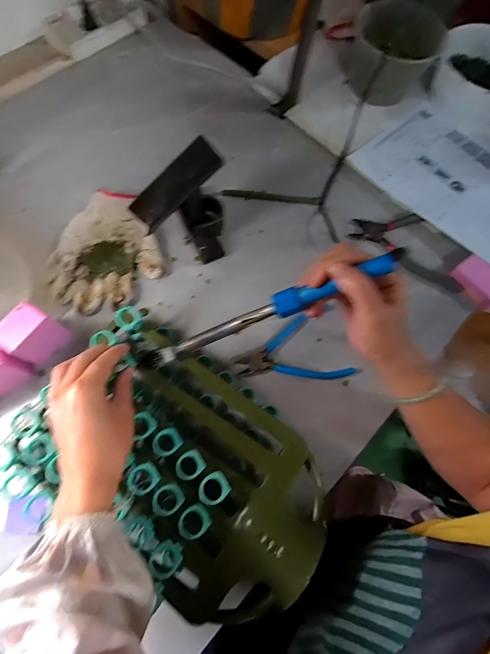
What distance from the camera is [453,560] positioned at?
0.258 metres

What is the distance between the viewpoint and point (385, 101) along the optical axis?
1.931ft

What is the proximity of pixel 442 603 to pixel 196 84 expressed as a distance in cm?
81.9

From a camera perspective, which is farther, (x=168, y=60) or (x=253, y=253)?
(x=168, y=60)

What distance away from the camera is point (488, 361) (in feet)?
2.522

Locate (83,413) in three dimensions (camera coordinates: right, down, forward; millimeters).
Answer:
(-140, 75, 291)

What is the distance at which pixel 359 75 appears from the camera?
0.580m

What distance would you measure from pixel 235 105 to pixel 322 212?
0.293 meters

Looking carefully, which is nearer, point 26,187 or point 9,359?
point 9,359

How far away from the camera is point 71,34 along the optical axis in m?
0.639

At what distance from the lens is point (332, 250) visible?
0.996ft

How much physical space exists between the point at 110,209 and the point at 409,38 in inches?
23.47

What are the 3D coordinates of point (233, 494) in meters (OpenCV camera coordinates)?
(-0.012, 0.173, 0.346)

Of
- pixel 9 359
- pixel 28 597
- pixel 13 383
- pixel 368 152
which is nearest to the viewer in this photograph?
pixel 28 597

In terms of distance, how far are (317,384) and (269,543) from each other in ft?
0.602

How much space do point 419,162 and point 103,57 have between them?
0.615 metres

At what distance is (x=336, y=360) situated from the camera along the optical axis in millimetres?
457

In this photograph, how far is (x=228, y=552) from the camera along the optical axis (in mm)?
331

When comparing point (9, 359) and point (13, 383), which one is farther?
point (13, 383)

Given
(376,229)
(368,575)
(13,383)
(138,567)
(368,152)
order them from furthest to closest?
(368,152)
(376,229)
(13,383)
(368,575)
(138,567)

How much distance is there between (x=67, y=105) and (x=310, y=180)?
466mm

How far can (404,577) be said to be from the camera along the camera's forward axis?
285mm

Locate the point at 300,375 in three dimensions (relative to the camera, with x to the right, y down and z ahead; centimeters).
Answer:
(7.1, 6.2, 43.0)
